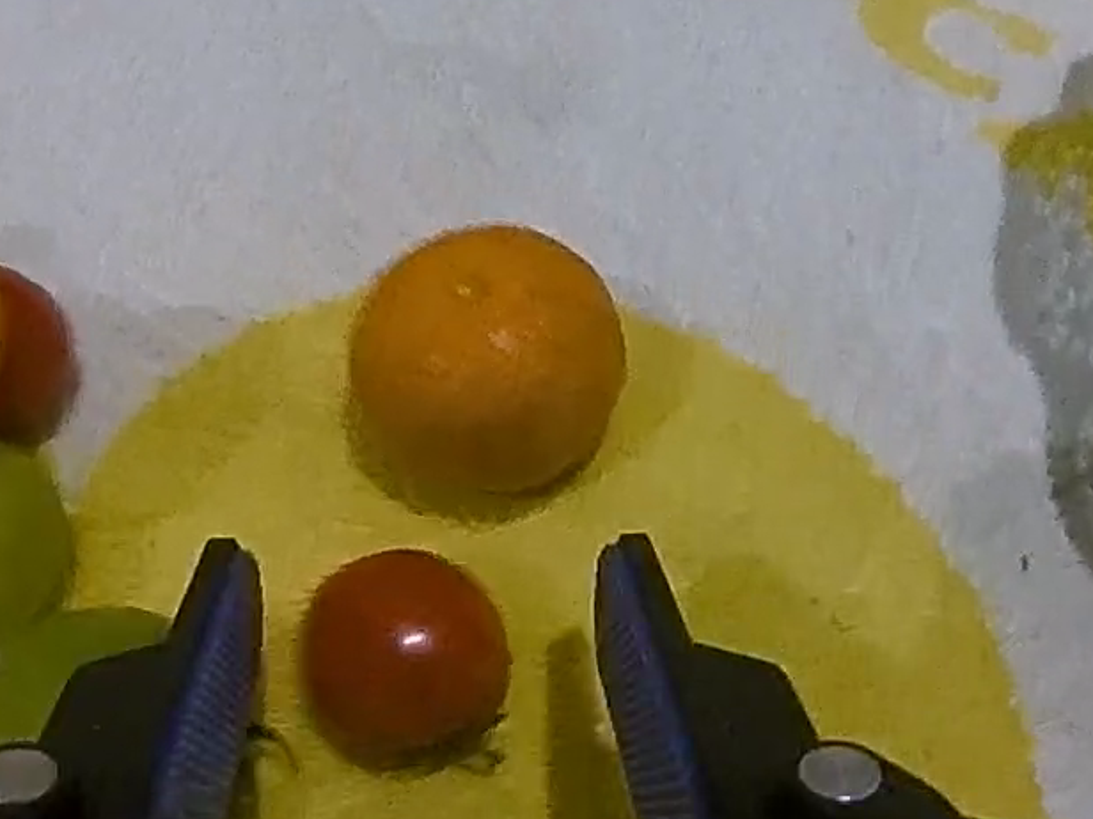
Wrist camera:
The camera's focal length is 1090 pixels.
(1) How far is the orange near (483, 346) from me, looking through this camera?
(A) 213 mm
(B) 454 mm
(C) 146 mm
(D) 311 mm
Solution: C
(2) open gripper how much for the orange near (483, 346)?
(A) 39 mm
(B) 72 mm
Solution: A
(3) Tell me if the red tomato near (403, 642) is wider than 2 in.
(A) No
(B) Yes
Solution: A
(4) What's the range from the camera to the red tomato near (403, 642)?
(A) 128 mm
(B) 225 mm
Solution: A
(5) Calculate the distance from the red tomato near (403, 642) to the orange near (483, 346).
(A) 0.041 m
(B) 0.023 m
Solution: A
